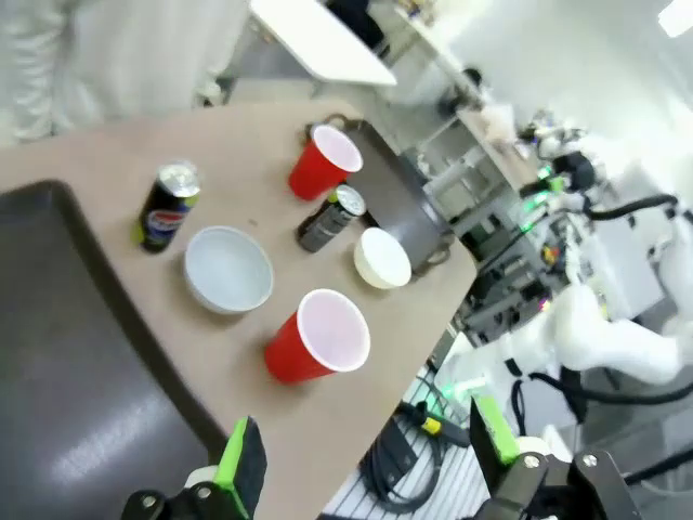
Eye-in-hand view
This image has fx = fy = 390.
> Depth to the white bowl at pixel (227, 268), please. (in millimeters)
495 mm
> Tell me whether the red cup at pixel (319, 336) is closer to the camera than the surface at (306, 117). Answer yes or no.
yes
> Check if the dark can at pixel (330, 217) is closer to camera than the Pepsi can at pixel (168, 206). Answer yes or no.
no
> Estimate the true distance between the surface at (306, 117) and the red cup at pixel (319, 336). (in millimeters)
559 mm
